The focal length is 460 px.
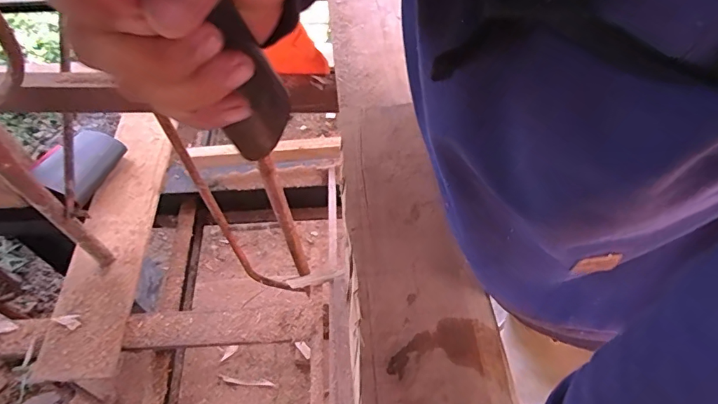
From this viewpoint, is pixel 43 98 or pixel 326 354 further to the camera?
pixel 326 354

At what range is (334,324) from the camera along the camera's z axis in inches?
43.96

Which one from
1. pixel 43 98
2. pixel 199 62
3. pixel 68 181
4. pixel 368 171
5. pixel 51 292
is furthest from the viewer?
pixel 51 292

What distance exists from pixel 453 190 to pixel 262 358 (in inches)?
67.82

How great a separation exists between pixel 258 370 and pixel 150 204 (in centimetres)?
88.9

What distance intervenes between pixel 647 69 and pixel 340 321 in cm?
99.9

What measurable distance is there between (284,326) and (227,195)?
1.743 feet

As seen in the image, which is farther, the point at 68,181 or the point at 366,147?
the point at 68,181

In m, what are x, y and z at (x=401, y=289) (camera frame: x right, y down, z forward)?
(0.043, 0.089, 0.469)

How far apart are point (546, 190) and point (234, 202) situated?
51.50 inches

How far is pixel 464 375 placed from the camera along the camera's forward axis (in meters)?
0.420

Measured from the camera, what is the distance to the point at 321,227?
2.228 m

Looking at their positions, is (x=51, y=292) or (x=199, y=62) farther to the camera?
(x=51, y=292)

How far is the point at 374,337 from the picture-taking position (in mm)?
438

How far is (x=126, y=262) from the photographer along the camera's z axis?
3.957 feet

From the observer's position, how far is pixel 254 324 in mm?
1133

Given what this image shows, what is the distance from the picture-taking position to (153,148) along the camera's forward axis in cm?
142.8

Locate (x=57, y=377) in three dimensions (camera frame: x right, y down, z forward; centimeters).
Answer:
(-68.0, 39.5, 104.3)

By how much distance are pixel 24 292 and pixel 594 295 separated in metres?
2.318

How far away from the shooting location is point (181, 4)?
15.0 cm

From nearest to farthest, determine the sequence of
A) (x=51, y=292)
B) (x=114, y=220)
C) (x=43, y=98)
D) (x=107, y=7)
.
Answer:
1. (x=107, y=7)
2. (x=43, y=98)
3. (x=114, y=220)
4. (x=51, y=292)

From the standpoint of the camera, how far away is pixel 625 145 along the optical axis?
229mm

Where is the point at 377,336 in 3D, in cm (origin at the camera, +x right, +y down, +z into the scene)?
(1.8, 12.8, 43.9)
